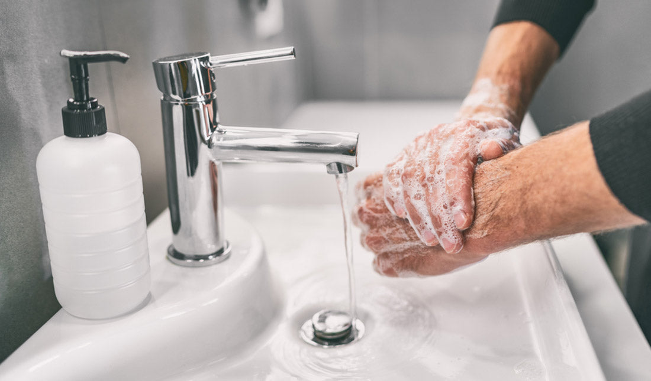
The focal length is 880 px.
From the lens, the surface at (370,306) is about 73.4 centimeters away.
The direct distance between the chrome faucet at (223,145) and the ribbed plastic bottle at (93,206) works out to 11.8 centimeters.
The ribbed plastic bottle at (93,206) is at a depth of 58.0 centimeters.
